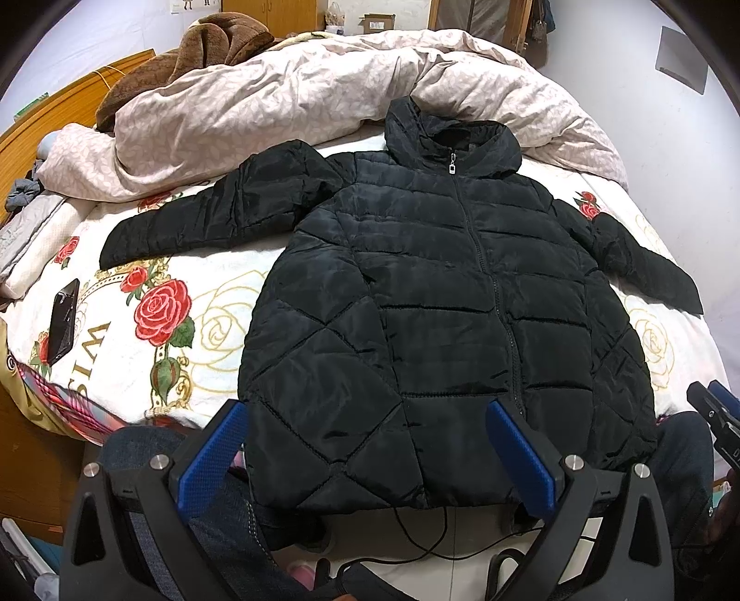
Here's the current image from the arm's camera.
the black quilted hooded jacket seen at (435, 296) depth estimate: 27.5 centimetres.
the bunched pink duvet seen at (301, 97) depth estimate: 41.8 centimetres.
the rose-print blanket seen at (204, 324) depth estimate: 27.9 centimetres.
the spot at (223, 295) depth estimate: 30.4 centimetres.
